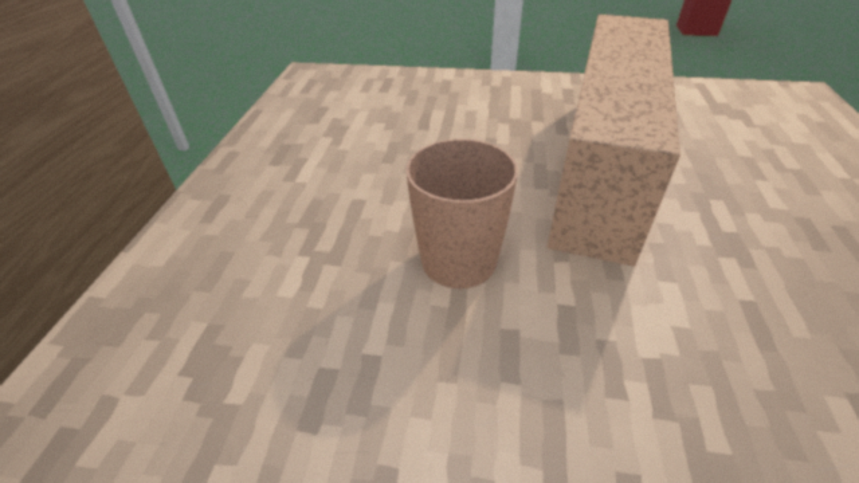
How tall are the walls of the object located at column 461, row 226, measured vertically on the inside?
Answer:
about 7.3 centimetres
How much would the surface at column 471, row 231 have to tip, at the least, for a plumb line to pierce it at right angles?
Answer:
about 86°
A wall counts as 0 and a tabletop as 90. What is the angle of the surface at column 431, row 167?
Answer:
about 3°
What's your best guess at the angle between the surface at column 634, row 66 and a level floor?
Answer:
about 0°
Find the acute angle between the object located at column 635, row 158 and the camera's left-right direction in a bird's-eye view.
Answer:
about 71°
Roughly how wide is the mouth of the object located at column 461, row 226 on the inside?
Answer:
about 6.2 centimetres
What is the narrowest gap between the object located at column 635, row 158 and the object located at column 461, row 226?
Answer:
about 3.1 centimetres
